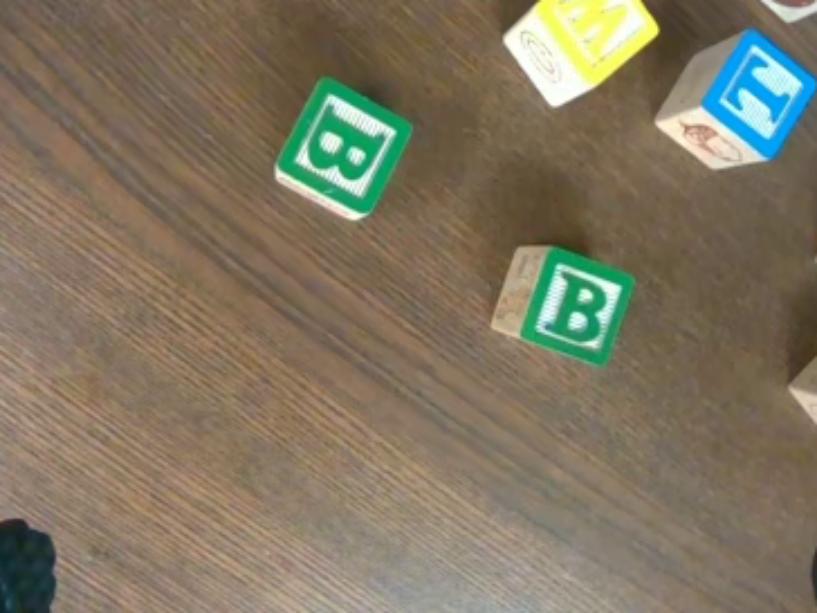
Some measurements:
[request] Which way, left or right, should the blue-lettered cube @ (741, 95) be dragged across the image to reach the block @ (586, 28)?
a: left b: right
[reply] a
[request] Is the width of the blue-lettered cube @ (741, 95) shorter than 0.07 m?
a: No b: Yes
[reply] b
